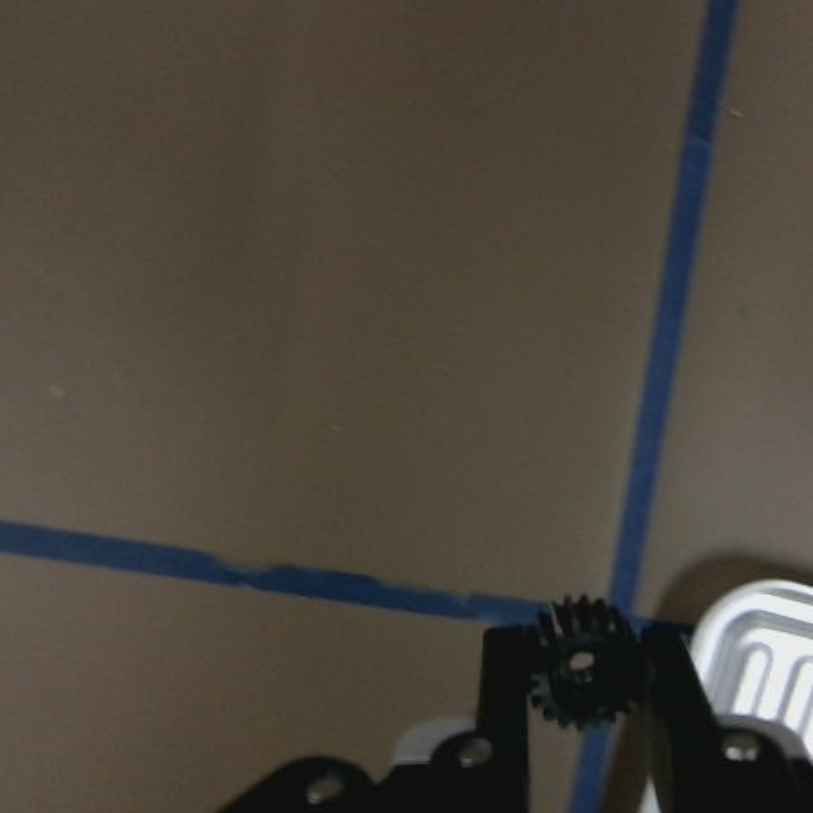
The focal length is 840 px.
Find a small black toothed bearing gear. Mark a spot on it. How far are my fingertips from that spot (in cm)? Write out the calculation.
Where the fingertips would meet: at (582, 682), depth ≈ 16.0 cm
Small black toothed bearing gear: at (586, 678), depth ≈ 15.6 cm
Forward = object depth − fingertip depth = 15.6 − 16.0 = -0.4 cm
Right of the fingertips ≈ 0.0 cm
Down from the fingertips ≈ -0.2 cm
Total distance = √(forward² + right² + down²) = √((-0.4)² + 0.0² + (-0.2)²) = 0.4 cm
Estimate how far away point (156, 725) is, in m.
0.276
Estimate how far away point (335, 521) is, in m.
0.276
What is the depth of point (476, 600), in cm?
28.4
